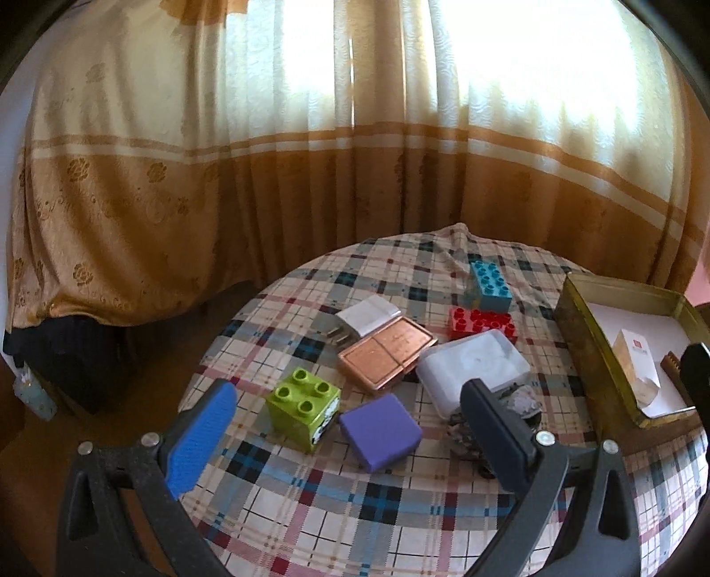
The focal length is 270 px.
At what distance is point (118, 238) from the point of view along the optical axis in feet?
2.07

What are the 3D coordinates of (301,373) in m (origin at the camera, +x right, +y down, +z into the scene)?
(-0.027, 0.041, 0.156)

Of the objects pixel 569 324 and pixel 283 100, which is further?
pixel 283 100

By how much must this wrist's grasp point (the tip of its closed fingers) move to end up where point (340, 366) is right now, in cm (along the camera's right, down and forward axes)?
(-0.5, 1.2, 7.0)

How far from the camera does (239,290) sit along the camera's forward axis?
132.5cm

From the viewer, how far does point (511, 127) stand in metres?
0.43

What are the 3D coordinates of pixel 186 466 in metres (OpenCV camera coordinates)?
(-0.049, 0.050, 0.061)

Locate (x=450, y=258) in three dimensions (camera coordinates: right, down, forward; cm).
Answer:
(13.3, -5.9, 33.1)

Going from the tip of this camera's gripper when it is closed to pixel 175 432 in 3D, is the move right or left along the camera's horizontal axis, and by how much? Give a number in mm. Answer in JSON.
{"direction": "left", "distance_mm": 53}

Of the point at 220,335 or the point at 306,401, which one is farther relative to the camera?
the point at 220,335

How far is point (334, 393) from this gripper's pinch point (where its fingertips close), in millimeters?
23

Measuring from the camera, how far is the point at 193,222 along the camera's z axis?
93.3 cm

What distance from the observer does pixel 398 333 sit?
0.706 ft

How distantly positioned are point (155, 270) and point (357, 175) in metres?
0.78

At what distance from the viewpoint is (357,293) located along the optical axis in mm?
285

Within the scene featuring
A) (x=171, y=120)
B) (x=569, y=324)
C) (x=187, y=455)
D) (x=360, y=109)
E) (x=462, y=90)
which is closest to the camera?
(x=187, y=455)

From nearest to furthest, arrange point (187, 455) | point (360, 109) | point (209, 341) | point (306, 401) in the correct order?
point (187, 455) → point (306, 401) → point (360, 109) → point (209, 341)

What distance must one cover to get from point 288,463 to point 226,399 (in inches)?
2.94

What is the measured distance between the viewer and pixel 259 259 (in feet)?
3.88

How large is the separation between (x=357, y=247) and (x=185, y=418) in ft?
1.05

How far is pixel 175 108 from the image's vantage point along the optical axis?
0.67m

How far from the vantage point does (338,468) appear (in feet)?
0.46

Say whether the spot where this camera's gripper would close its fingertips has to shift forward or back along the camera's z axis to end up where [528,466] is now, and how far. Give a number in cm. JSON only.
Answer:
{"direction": "back", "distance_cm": 7.6}

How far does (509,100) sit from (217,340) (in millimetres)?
702

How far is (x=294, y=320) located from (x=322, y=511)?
0.547ft

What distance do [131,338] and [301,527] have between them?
1.40 meters
